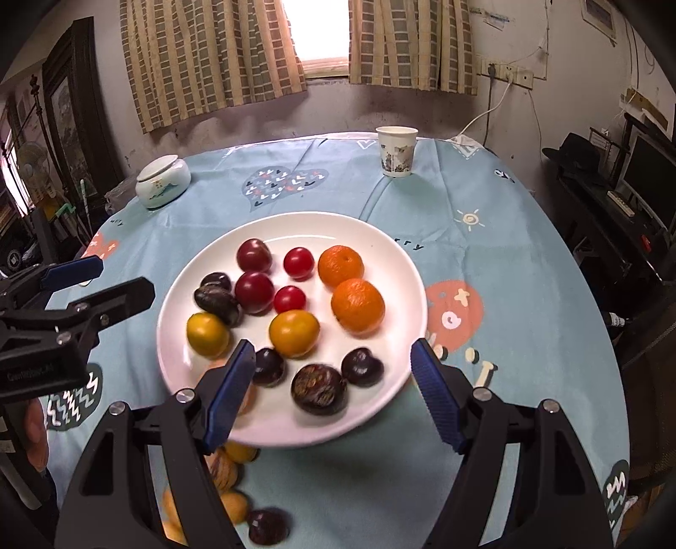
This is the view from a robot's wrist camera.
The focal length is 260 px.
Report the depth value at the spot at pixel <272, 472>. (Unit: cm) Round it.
15 cm or so.
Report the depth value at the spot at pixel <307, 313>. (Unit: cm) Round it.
21 cm or so.
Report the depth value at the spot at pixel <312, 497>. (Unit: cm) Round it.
14 cm or so.
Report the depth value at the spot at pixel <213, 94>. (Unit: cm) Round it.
78 cm or so.
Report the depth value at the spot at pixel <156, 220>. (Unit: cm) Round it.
42 cm or so.
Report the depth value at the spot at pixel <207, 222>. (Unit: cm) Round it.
38 cm or so.
